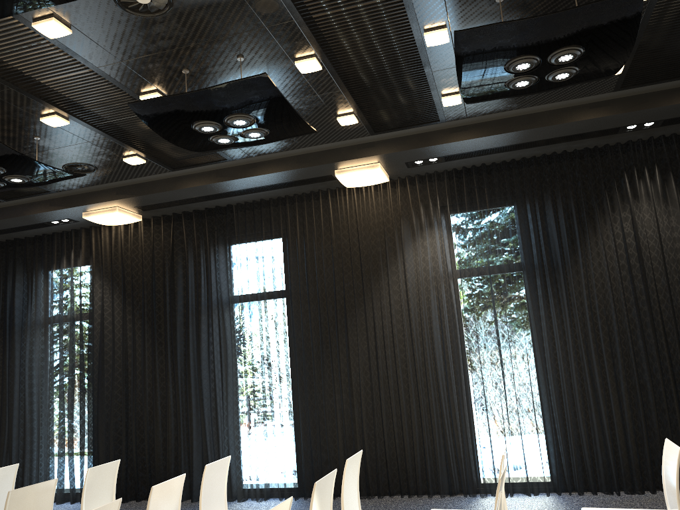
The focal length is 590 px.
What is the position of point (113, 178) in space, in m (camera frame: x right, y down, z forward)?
(-2.51, -0.85, 6.54)

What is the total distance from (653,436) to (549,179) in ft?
8.91

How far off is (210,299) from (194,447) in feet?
5.70

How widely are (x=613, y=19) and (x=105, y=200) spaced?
18.3 ft

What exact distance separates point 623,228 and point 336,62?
136 inches

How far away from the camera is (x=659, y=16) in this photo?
14.1ft

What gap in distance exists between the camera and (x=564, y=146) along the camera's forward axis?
6215mm

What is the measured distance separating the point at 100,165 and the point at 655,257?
18.8ft

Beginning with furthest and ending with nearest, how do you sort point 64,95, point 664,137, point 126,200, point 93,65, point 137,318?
point 137,318
point 126,200
point 664,137
point 64,95
point 93,65

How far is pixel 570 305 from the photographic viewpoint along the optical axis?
20.0 ft

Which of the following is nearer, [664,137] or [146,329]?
[664,137]

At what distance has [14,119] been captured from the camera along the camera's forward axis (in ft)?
16.1

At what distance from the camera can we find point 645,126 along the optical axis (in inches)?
231

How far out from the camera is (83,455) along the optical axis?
7.20m

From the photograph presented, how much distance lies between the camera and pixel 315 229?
22.5ft

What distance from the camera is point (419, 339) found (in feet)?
21.1

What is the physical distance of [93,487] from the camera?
14.1 ft

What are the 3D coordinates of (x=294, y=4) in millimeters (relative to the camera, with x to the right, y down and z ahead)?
(-283, -1557, 3667)

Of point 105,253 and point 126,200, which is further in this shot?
point 105,253

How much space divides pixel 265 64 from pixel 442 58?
1337mm

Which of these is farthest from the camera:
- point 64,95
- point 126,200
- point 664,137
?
point 126,200

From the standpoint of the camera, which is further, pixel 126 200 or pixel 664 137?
pixel 126 200

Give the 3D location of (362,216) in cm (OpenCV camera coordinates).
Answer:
(26, -45, 683)
